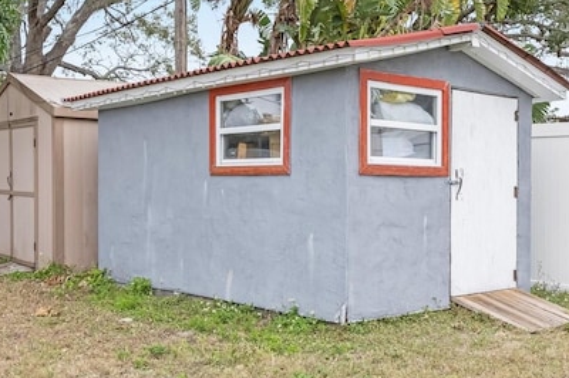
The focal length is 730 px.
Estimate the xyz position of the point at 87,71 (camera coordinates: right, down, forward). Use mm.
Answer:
(-5679, -3383, 20870)

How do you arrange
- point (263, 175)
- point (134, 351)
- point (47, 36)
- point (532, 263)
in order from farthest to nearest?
point (47, 36)
point (532, 263)
point (263, 175)
point (134, 351)

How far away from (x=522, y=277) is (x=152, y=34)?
49.7ft

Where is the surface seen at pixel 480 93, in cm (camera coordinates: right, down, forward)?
(187, -92, 709)

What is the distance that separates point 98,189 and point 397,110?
13.3ft

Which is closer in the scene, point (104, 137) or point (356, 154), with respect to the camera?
point (356, 154)

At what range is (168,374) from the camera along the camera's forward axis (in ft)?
16.0

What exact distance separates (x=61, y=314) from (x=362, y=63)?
3560 mm

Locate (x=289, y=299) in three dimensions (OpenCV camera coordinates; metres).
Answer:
(0.04, 0.96, 6.43)

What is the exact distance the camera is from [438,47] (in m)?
6.56

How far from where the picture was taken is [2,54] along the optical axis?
1206 cm

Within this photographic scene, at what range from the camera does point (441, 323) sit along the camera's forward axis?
6.22m

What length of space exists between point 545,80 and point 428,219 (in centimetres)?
199

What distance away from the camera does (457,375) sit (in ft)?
15.6

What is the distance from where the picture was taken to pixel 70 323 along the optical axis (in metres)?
6.43

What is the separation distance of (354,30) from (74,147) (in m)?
4.62

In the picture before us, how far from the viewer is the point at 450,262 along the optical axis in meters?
6.78

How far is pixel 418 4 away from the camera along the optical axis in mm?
11335

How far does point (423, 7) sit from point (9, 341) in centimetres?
803

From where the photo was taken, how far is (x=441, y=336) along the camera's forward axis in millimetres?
5827

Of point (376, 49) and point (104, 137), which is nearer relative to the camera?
point (376, 49)

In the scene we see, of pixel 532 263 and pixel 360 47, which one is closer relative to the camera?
pixel 360 47

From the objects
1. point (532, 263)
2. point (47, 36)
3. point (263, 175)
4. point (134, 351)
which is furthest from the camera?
point (47, 36)
